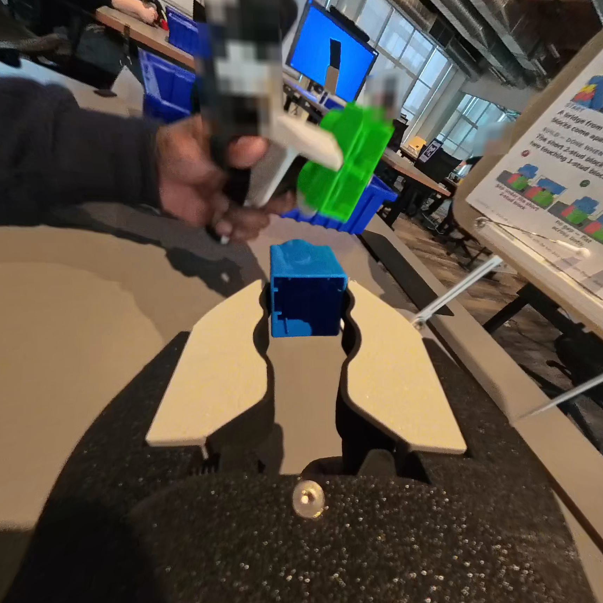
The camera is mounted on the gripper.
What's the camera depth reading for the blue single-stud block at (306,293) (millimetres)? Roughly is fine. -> Approximately 120 mm
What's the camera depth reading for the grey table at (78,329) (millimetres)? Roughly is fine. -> Approximately 192 mm
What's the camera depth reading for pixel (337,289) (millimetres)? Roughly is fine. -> Approximately 120 mm
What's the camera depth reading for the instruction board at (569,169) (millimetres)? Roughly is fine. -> Approximately 263 mm
